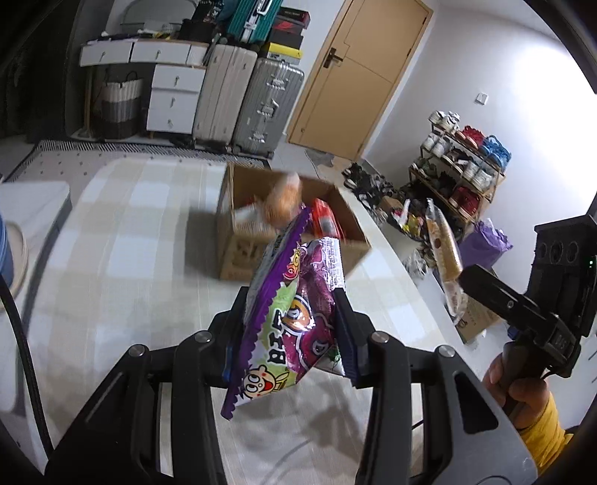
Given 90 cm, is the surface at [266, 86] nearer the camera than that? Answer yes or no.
no

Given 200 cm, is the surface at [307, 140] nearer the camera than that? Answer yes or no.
no

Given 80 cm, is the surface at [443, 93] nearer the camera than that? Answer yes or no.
no

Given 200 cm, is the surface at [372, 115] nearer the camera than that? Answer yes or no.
no

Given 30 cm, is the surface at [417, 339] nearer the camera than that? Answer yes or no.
no

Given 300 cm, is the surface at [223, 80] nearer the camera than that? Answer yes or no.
yes

